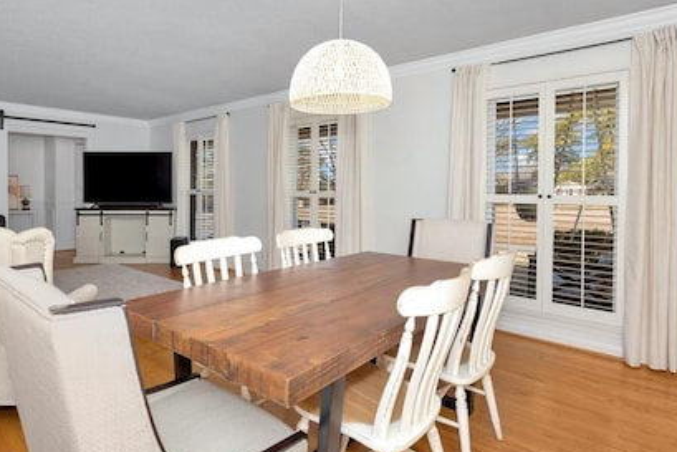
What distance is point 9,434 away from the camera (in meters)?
1.91

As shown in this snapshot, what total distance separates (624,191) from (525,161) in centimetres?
67

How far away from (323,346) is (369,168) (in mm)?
3186

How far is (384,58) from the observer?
371 cm

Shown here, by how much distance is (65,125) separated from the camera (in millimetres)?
5867

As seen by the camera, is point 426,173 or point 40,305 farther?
point 426,173

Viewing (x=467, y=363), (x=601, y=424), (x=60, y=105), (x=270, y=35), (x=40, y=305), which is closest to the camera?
(x=40, y=305)

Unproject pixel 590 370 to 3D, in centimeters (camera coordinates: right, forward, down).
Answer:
(160, 298, 91)

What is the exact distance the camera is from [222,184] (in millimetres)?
5582

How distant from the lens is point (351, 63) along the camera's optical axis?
182 centimetres

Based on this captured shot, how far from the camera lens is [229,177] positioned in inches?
218

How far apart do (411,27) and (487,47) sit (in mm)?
832

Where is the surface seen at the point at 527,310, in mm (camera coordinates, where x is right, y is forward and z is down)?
(1451, 3525, 641)

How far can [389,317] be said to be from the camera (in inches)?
58.4

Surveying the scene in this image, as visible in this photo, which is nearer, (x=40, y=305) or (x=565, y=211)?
(x=40, y=305)

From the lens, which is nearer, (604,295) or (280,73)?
(604,295)

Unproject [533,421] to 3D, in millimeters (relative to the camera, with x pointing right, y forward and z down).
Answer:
(962, 2313, 970)

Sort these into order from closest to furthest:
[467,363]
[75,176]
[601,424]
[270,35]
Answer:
1. [467,363]
2. [601,424]
3. [270,35]
4. [75,176]

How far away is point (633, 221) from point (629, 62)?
3.56 feet

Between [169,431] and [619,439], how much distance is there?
6.86 feet

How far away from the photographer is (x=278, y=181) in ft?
16.2

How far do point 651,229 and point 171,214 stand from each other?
5.70 m

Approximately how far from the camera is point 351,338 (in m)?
1.26
